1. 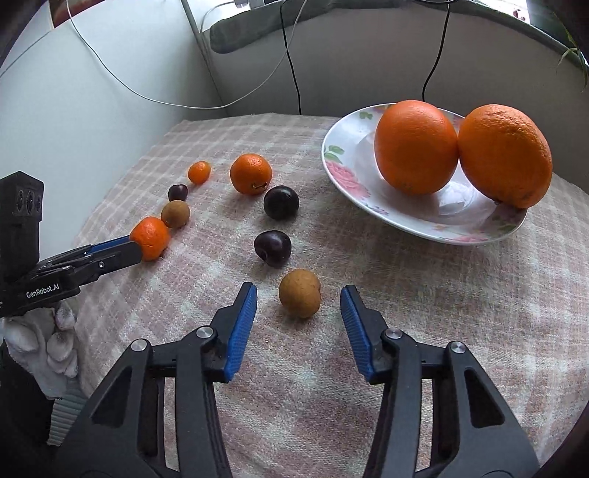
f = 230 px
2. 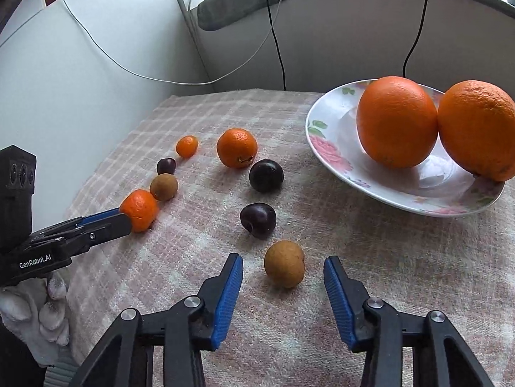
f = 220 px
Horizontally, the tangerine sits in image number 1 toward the left.
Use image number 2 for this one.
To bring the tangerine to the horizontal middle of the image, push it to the right.
